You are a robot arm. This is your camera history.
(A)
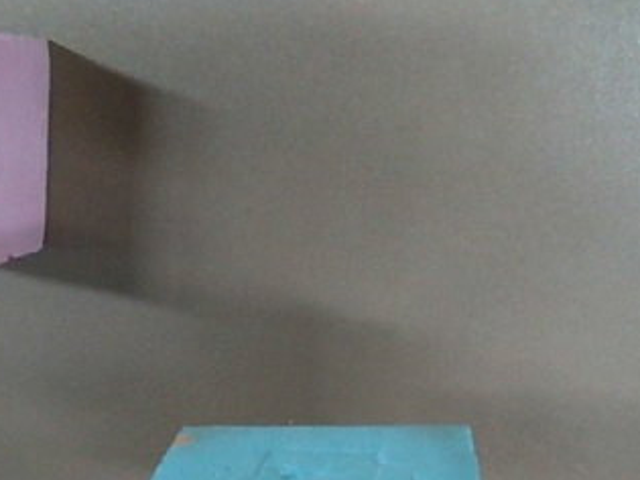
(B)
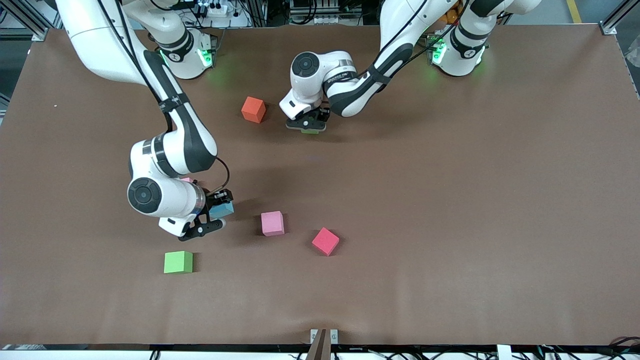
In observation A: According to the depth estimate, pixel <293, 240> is 0.24 m from the camera.
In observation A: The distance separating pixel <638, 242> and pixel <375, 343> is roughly 0.08 m.
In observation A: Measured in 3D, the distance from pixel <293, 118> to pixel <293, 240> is 0.04 m.
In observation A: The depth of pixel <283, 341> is 0.25 m.
